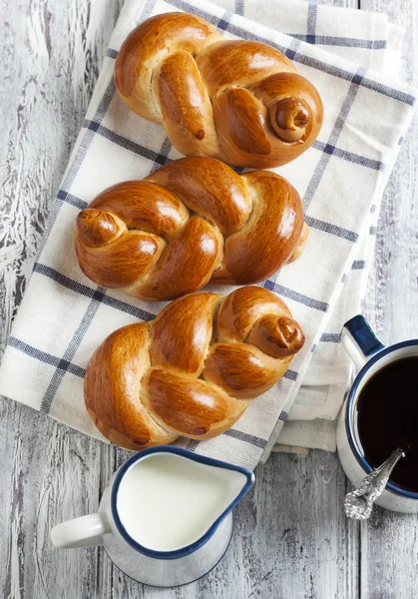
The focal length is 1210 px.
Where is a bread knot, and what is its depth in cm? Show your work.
Pixel: (218, 93)
Edges: (121, 47), (314, 137)
Size in pixels = √((314 - 121)² + (137 - 47)²) = 213 px
Physical size ≈ 13.1 cm
Distance = focal length · physical size / size in pixels = 1210 · 13.1 / 213 = 74.4 cm
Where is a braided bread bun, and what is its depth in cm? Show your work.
Pixel: (190, 230)
Edges: (76, 246), (301, 214)
Size in pixels = √((301 - 76)² + (246 - 214)²) = 227 px
Physical size ≈ 13.8 cm
Distance = focal length · physical size / size in pixels = 1210 · 13.8 / 227 = 73.6 cm
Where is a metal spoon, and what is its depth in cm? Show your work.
Pixel: (370, 488)
Edges: (348, 517), (401, 449)
Size in pixels = √((401 - 348)² + (517 - 449)²) = 86 px
Physical size ≈ 5.0 cm
Distance = focal length · physical size / size in pixels = 1210 · 5.0 / 86 = 70.3 cm
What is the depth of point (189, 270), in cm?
73.1
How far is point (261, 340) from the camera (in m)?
0.723
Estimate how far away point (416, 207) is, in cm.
81.1
